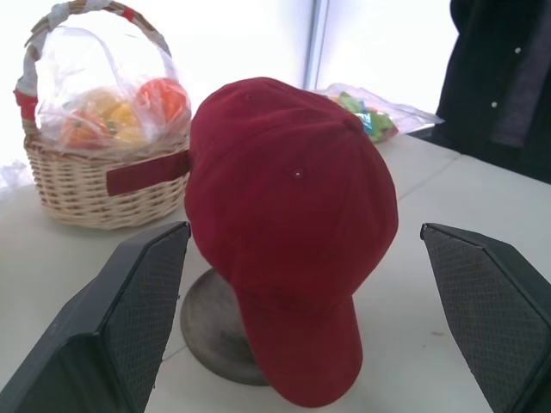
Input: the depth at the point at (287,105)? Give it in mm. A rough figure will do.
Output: 206 mm
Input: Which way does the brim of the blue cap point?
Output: The cap is red; its brim points down.
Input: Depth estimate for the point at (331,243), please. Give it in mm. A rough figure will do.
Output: 180 mm
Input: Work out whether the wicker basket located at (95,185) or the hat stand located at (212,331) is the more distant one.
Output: the wicker basket
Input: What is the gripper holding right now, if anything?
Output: Nothing
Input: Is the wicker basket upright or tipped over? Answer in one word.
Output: Upright
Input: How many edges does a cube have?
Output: A cube has twelve edges.
